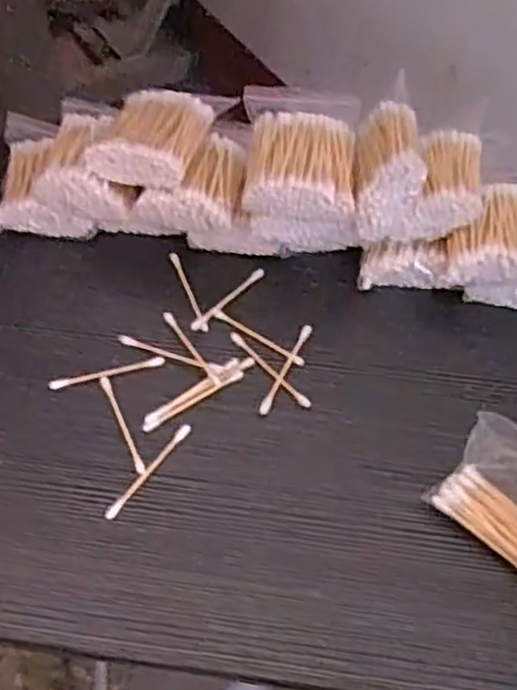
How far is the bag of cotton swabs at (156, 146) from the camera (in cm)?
47.4
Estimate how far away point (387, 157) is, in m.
0.435
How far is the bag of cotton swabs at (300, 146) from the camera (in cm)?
46.8
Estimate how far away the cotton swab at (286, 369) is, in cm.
44.1
